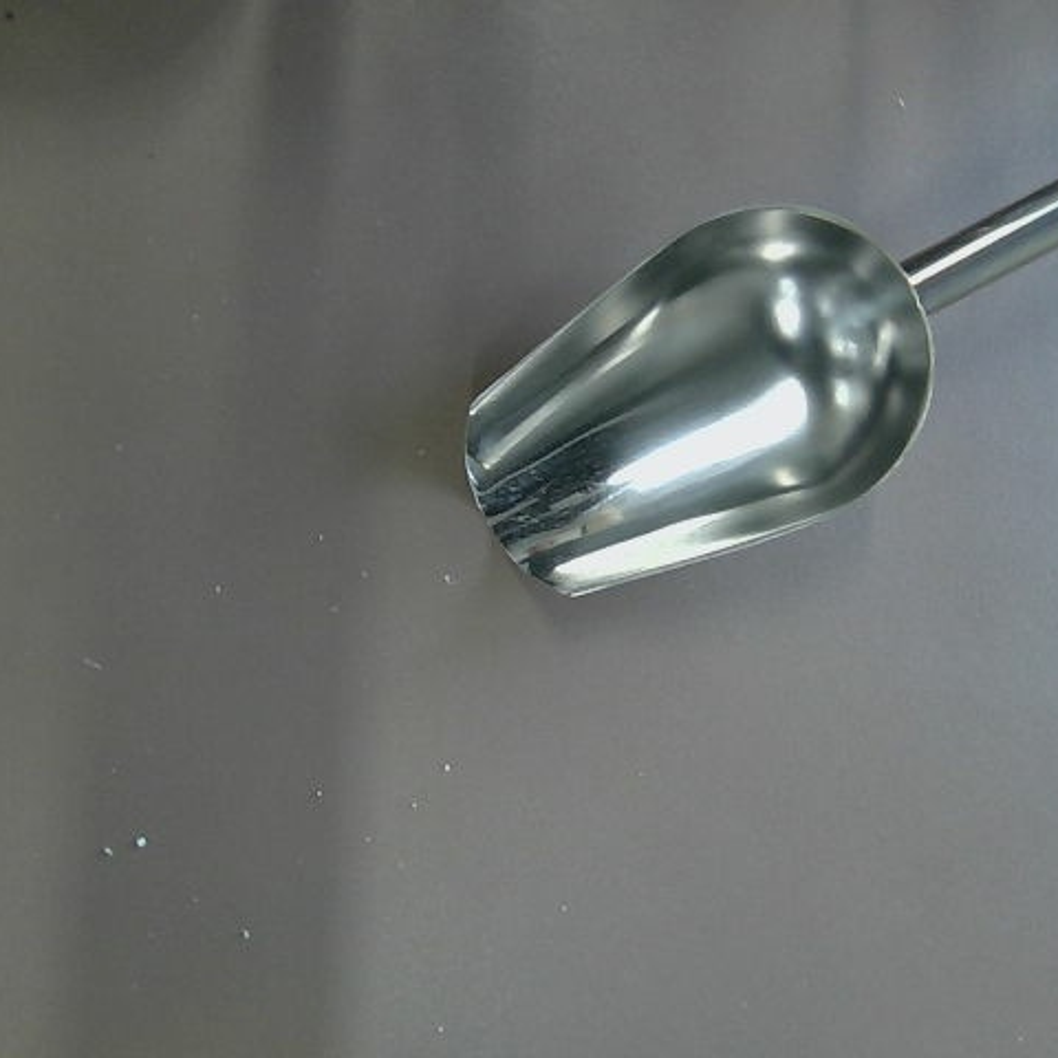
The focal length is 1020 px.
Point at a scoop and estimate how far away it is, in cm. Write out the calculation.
Position in the image: (706, 397)
Edges: (760, 210), (914, 433)
Apparent size = sqrt((914 - 760)**2 + (433 - 210)**2) = 271 px
True size ~ 8.3 cm
Depth = focal length * true size / apparent size = 1020 * 8.3 / 271 = 31.2 cm
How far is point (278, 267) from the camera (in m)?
0.340
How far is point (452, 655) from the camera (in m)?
0.342
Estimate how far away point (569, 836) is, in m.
0.344
